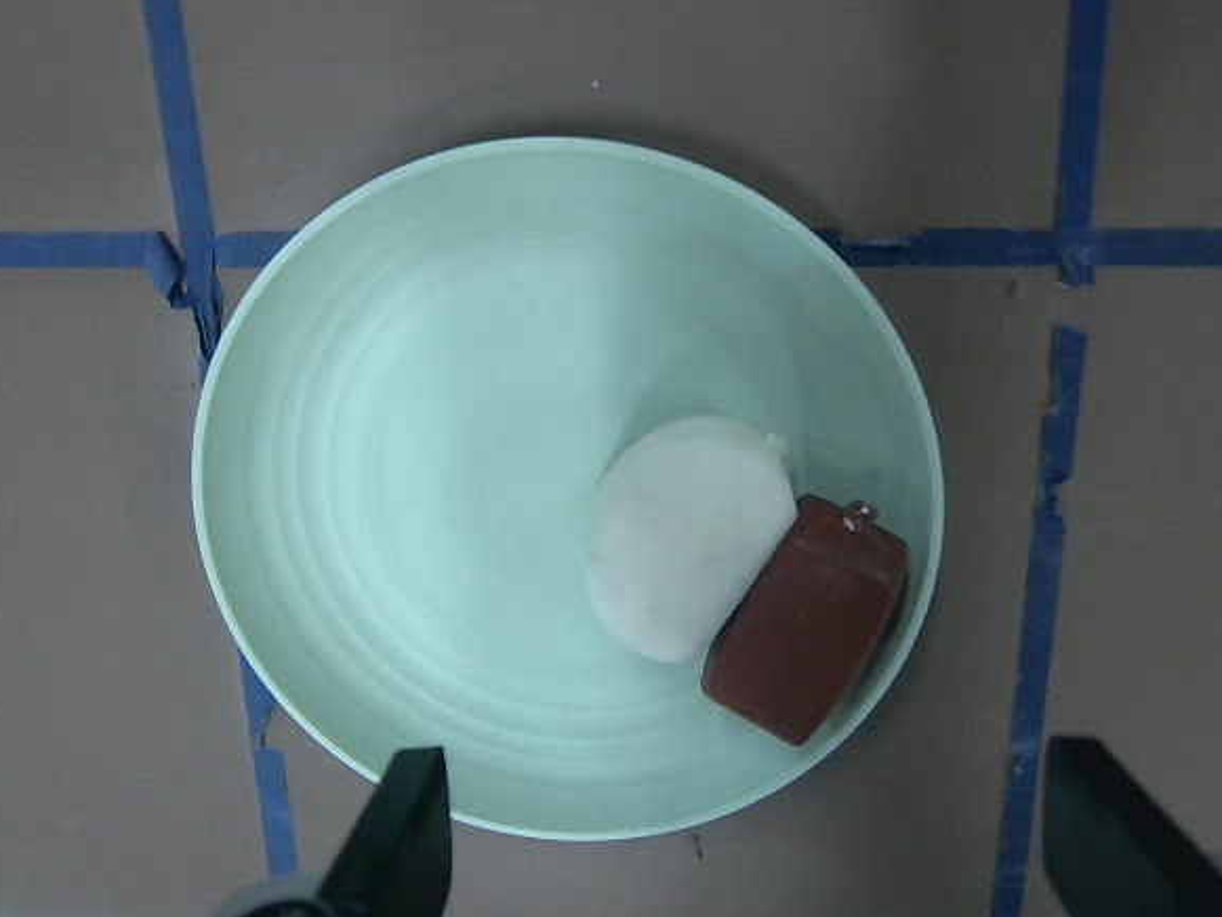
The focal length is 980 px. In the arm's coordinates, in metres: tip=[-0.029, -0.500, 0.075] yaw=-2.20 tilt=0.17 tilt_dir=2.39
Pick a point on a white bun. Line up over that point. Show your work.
White bun: at (680, 533)
Spot straight below the gripper: (721, 539)
Gap right in the picture ≈ -0.011 m
Gap up in the picture ≈ 0.001 m
Picture right, in the arm's axes = (cos(yaw), sin(yaw)) = (cos(-2.20), sin(-2.20)) = (-0.589, -0.808)
Picture up, in the arm's axes = (-sin(yaw), cos(yaw)) = (0.808, -0.589)
Move = gap right × picture right + gap up × picture up = -0.011 × (-0.589, -0.808) + 0.001 × (0.808, -0.589) = (0.007, 0.008) m
New position = tip + move = (-0.029, -0.500) + (0.007, 0.008) = (-0.022, -0.492) m
Length of the move = √(0.007² + 0.008²) = 0.011 m
Lined up to begin with (within 0.02 m)? 0.011 < 0.02, so yes
